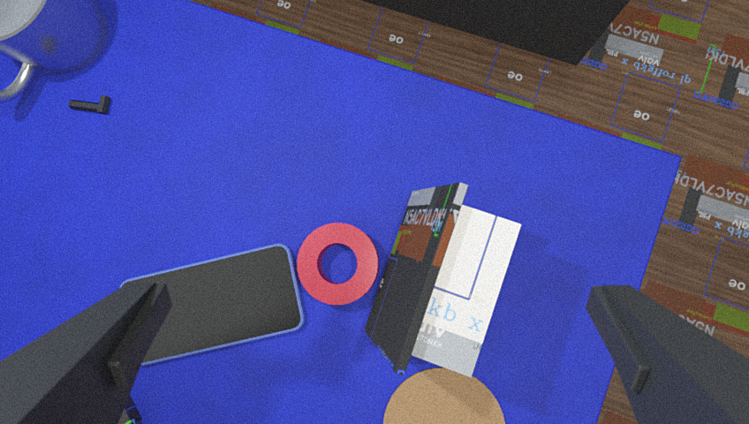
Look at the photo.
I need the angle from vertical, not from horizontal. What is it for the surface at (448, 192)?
~17 deg
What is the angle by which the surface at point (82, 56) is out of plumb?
~8 deg
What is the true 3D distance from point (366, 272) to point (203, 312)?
~5.4 inches
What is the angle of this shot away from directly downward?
~8 deg
